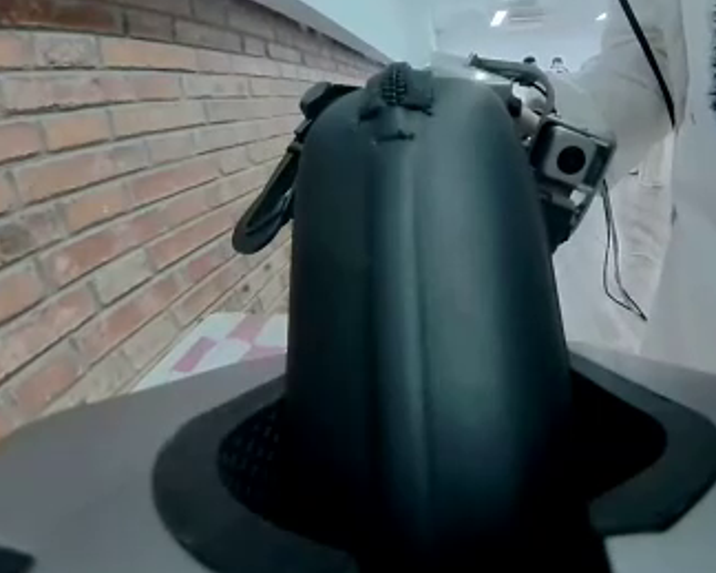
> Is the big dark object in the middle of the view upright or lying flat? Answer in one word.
Upright
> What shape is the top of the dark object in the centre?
Its top is rounded, curving over like an arch.
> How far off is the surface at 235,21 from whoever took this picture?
Looks like 27.3in.
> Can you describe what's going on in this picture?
A large, dark, smooth object with a seam down its middle fills the centre of a close-up view, with black gripper-like parts around its base. A brick wall runs along the left, and on the right there is a small boxy device with a dark round centre, along with some hanging cables. The background is a bright, whitish room with ceiling lights.
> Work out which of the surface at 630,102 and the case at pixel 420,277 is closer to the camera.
The case at pixel 420,277.
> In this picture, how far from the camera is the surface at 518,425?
2.9in from the camera.
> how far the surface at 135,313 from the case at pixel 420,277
Best guess: 24.5in.
